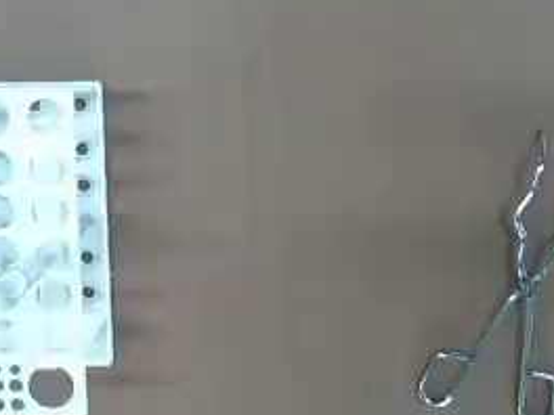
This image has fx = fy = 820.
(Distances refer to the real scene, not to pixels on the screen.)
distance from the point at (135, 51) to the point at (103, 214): 12.4 cm
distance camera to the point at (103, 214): 61.1 cm
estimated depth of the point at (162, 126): 60.9 cm
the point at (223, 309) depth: 63.7 cm
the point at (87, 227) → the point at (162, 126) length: 9.4 cm
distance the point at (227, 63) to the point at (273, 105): 4.6 cm
